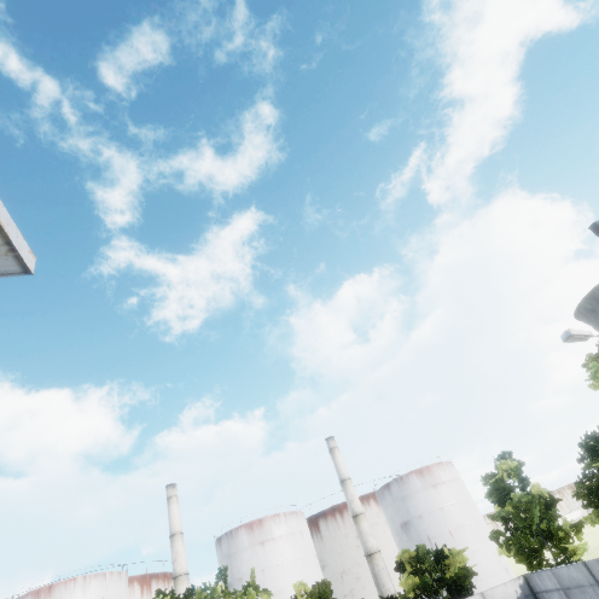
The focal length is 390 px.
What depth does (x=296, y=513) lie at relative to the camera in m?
51.5

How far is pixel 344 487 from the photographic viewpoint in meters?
53.1

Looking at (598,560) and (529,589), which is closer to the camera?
(598,560)

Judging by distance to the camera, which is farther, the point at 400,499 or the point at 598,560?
the point at 400,499

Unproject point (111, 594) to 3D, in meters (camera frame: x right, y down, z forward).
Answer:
(-23.03, 36.37, 44.63)

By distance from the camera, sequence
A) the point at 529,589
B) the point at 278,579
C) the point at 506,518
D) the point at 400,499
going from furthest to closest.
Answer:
the point at 400,499 > the point at 278,579 > the point at 506,518 > the point at 529,589

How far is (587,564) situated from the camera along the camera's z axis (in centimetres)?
1751

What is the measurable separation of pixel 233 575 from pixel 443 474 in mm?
31732

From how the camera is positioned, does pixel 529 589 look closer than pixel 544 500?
Yes

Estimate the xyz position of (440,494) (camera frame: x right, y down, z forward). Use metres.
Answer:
(19.58, 27.45, 52.46)

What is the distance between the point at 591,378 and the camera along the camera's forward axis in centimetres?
1807

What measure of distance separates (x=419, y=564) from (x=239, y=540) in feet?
102

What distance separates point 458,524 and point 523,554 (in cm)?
3165

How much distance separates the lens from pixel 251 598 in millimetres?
22456

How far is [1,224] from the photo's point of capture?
2.43m

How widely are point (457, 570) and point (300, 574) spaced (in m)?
30.1

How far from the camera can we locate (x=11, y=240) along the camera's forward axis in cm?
251

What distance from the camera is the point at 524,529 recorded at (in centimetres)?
2317

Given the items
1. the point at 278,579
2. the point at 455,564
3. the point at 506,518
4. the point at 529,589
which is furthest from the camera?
the point at 278,579

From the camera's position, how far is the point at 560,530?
74.1 ft

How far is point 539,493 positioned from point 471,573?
6.83 m

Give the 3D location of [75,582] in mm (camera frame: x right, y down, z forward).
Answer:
(-26479, 33628, 43039)

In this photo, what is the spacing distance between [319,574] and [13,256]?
5825 centimetres
